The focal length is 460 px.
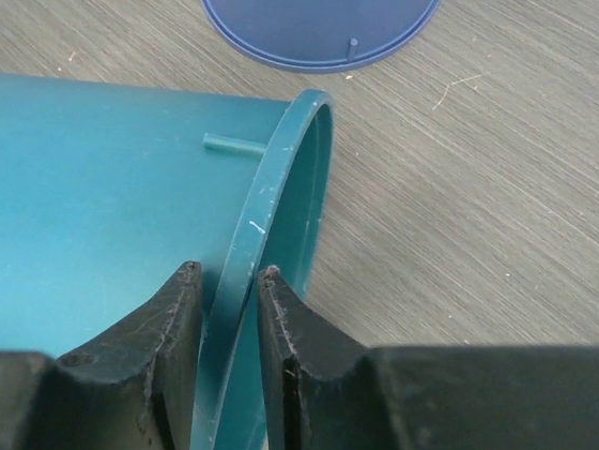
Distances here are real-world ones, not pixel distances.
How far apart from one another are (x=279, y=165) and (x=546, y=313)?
31.1 cm

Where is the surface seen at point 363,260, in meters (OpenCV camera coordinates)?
(0.050, 0.029, 0.389)

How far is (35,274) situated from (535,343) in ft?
1.18

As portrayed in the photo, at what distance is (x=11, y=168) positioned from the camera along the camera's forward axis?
173 mm

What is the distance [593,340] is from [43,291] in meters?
0.39

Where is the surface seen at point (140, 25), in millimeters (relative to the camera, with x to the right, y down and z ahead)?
(-158, -199, 442)

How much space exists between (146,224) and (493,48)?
0.40 meters

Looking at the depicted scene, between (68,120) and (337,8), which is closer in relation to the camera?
(68,120)

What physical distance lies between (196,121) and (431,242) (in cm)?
26.3

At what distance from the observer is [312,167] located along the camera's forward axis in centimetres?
26.6

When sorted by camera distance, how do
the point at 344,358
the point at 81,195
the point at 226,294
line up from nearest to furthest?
the point at 344,358
the point at 226,294
the point at 81,195

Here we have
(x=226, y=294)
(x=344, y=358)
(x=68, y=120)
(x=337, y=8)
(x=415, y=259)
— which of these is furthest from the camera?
(x=415, y=259)

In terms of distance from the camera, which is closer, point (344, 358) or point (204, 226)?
point (344, 358)

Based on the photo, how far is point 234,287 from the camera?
0.14 meters

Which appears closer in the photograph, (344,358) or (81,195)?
(344,358)

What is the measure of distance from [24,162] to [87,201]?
0.123 ft

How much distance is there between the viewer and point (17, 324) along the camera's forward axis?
0.16 meters

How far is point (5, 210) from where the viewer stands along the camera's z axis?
165 millimetres

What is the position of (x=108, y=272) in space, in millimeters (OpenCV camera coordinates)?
(-67, 17, 156)

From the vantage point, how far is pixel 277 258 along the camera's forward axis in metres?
0.28

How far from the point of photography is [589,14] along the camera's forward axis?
455mm

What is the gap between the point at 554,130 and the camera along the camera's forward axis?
425mm

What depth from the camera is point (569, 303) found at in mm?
387
